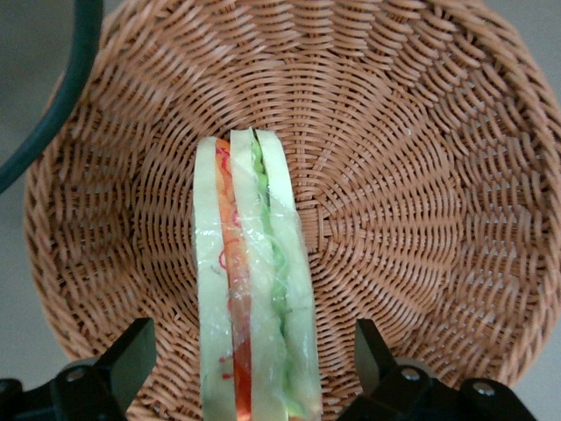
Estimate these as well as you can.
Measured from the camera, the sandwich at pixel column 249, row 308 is 13 cm away.
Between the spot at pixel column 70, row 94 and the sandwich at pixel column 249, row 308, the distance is 12 cm.
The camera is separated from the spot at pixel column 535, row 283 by 18 cm.
